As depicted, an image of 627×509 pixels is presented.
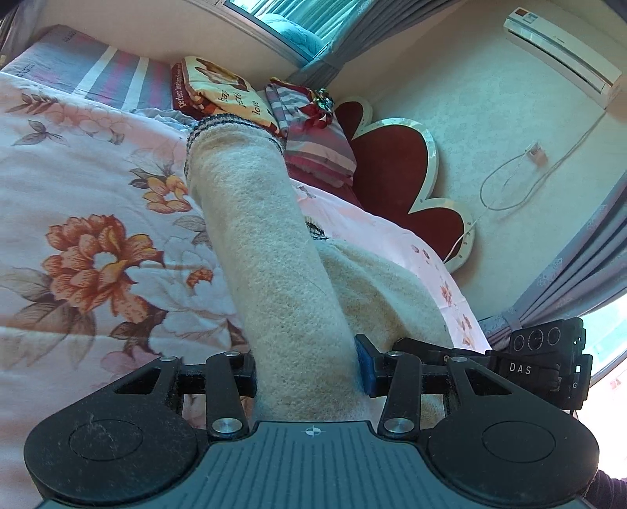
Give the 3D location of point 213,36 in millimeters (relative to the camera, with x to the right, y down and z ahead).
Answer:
(-561, -1315, 1172)

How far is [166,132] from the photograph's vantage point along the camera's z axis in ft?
0.980

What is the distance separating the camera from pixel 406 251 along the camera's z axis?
2.439ft

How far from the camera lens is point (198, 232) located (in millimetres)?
271

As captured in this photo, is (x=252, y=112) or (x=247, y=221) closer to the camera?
(x=247, y=221)

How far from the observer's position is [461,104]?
138.8cm

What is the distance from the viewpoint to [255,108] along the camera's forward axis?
1145mm

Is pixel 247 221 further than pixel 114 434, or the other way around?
pixel 247 221

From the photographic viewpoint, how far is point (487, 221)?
4.207ft

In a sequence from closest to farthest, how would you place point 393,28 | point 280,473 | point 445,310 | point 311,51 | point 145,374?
point 280,473, point 145,374, point 445,310, point 393,28, point 311,51

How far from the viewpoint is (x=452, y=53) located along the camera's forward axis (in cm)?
140.9

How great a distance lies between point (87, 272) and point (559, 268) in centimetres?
142.2

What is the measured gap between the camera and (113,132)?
9.41 inches

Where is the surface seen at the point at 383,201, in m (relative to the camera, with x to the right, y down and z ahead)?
(0.394, -0.402, 1.601)

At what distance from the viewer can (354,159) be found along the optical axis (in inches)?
57.70

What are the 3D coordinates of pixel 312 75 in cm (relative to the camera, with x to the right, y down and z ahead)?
(-1.0, -126.2, 158.8)

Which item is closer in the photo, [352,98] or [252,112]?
[252,112]

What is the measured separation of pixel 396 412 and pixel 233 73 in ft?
6.208

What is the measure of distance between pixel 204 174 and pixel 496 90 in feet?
6.118

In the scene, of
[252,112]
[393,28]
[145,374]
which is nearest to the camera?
[145,374]

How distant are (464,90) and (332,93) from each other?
0.908m

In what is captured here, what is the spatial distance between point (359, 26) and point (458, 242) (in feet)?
4.743

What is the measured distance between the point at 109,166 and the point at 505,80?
1.944 m
